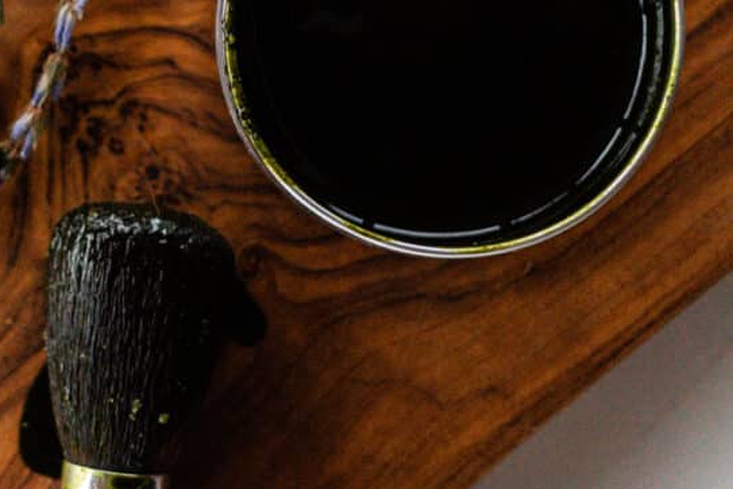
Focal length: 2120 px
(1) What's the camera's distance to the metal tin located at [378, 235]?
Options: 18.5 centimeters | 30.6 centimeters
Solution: 30.6 centimeters
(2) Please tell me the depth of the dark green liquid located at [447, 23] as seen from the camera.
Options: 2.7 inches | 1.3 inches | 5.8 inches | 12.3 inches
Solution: 12.3 inches
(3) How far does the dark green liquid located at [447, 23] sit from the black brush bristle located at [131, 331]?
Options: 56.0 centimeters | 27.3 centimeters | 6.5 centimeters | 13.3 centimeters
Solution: 6.5 centimeters
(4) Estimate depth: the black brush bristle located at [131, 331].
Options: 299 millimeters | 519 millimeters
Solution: 299 millimeters
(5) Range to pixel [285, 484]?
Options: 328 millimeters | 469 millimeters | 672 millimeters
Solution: 328 millimeters
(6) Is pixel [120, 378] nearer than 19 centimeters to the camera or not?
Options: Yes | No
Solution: No
